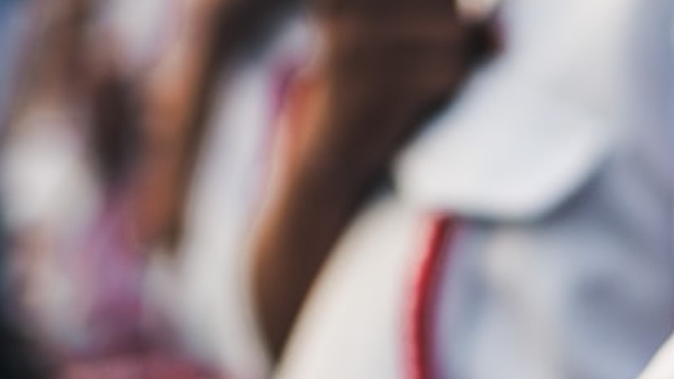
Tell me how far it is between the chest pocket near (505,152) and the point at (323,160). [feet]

0.5

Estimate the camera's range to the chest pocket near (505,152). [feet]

4.3

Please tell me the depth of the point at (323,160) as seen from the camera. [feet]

4.7

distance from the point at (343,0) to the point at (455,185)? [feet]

0.5

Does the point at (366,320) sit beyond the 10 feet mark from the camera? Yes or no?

no

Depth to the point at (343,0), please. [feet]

4.7

